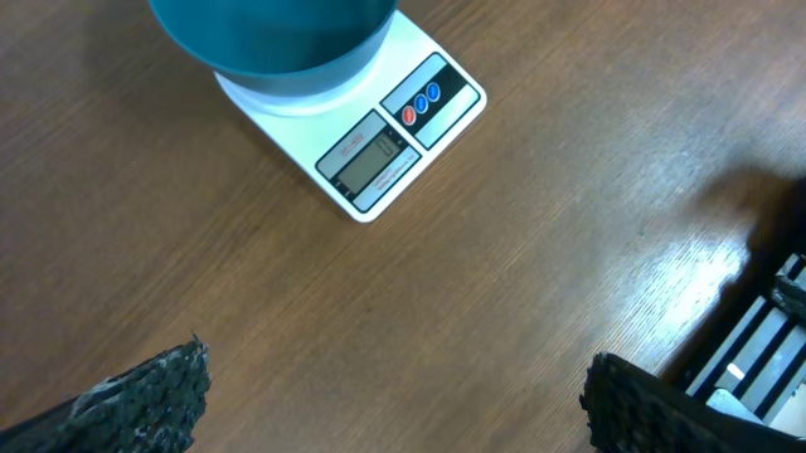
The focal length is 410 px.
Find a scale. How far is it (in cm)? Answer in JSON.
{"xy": [365, 132], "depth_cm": 32.7}
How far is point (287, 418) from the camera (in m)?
0.307
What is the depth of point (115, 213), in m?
0.330
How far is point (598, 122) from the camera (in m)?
0.359
